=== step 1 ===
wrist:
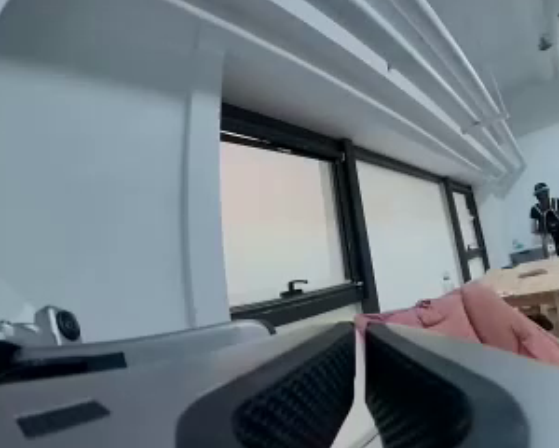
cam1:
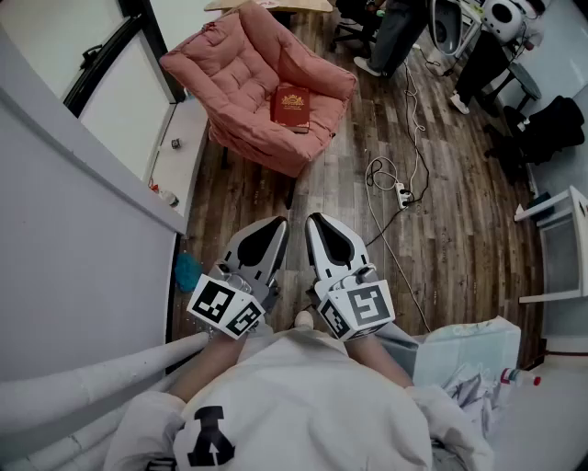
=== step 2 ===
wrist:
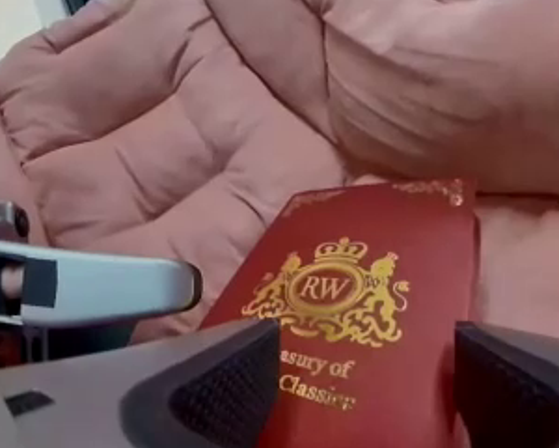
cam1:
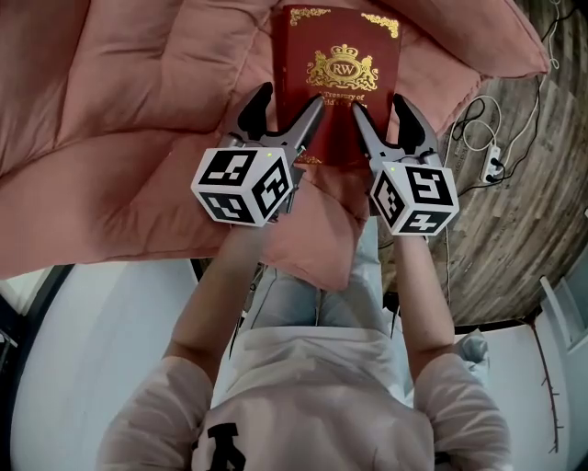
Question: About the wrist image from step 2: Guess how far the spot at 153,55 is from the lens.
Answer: 350 mm.

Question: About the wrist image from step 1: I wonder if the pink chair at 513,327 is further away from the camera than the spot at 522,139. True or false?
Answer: False.

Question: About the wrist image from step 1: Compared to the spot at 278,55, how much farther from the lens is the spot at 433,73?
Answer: 224 mm.

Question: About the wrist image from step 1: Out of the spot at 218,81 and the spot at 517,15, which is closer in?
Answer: The spot at 218,81.

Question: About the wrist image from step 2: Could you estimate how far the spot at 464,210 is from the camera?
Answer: 114 mm.

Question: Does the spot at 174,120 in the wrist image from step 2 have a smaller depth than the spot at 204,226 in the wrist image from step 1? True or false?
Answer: True.

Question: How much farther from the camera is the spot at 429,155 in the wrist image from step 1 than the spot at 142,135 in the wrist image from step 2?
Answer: 1660 mm.

